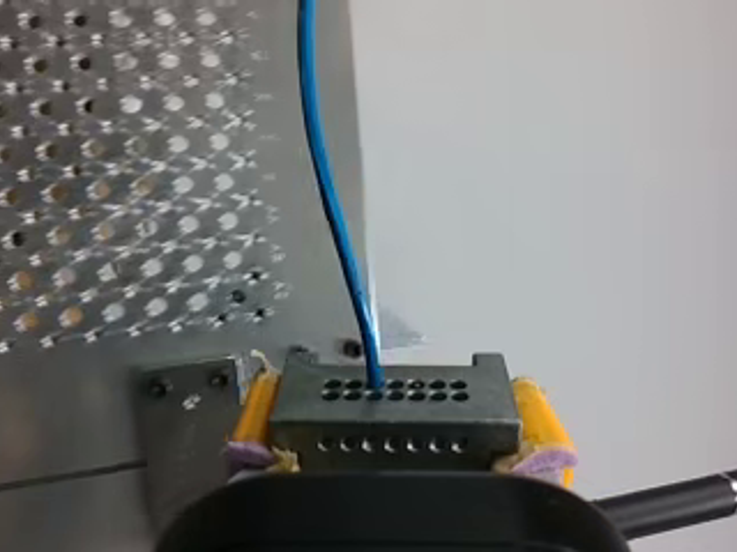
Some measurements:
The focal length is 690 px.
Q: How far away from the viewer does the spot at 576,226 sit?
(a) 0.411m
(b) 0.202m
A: (a)
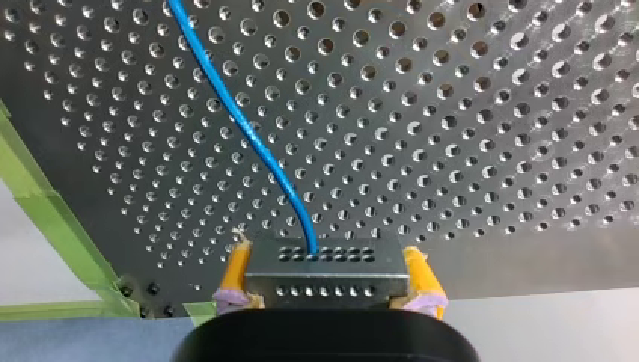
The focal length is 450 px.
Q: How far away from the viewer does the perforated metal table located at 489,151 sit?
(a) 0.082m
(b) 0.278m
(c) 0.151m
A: (b)
